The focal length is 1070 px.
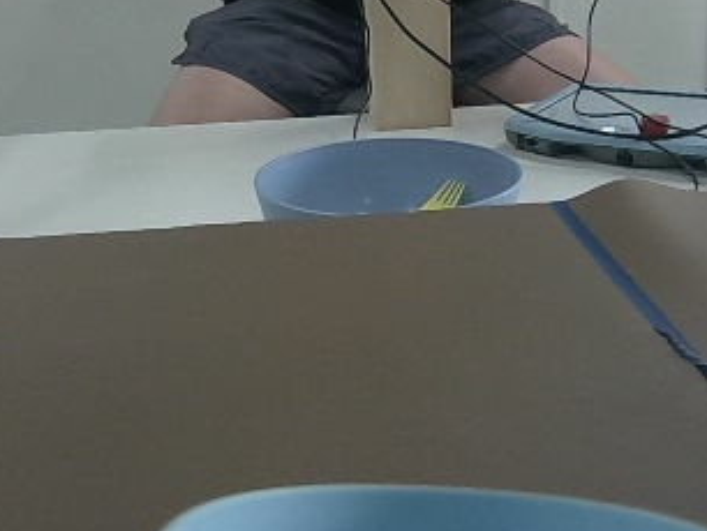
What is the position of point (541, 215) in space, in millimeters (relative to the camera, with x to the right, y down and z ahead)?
(117, -31, 667)

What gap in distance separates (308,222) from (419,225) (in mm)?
70

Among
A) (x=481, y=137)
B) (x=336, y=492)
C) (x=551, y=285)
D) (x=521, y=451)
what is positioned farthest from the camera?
(x=481, y=137)

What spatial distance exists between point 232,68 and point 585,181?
56.7 cm

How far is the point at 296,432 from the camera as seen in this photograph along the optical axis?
44.2 centimetres

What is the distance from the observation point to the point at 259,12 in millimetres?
1493

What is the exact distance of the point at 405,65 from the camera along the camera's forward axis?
4.051ft

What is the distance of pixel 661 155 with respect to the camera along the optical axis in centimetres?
105.1

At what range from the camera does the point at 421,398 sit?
0.463 metres

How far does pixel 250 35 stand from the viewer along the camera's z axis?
1458 millimetres

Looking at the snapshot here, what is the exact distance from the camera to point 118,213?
3.374 feet

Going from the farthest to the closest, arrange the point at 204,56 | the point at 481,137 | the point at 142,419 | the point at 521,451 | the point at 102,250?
the point at 204,56, the point at 481,137, the point at 102,250, the point at 142,419, the point at 521,451

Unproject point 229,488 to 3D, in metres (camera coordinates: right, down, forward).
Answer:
(-0.046, 0.083, 0.408)

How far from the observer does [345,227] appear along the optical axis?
2.166 feet

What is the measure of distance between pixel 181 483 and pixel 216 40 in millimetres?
1123

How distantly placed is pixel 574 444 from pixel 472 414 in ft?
0.149

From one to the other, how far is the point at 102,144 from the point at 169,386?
83.5cm

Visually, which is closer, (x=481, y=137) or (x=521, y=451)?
(x=521, y=451)

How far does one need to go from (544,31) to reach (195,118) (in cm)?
50.9

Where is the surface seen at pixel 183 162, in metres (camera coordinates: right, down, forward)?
(-0.187, -0.113, 1.177)

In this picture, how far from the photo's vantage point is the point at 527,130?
1.147 meters

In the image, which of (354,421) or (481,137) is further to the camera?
(481,137)

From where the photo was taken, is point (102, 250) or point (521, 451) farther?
point (102, 250)
